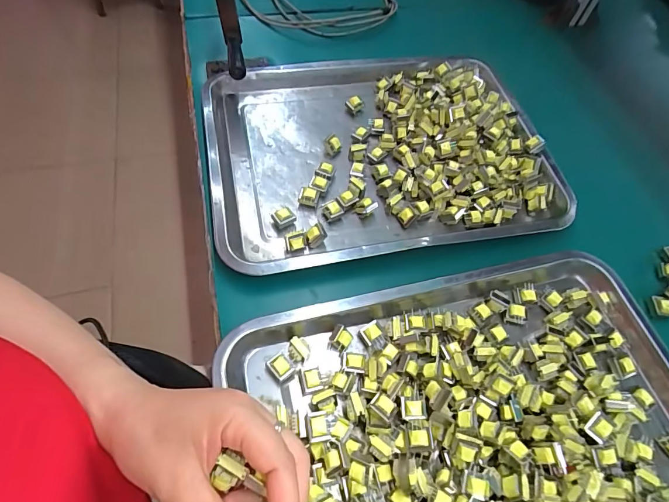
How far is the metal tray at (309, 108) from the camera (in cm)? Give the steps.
Edge pixels: (212, 223), (561, 171)
Actual span ≈ 39.9 cm
Span in pixels = √((561 − 212)² + (223 − 171)²) = 353 px
Focal length ≈ 380 px
Depth = focal length × actual span / span in pixels = 380 × 39.9 / 353 = 43.0 cm
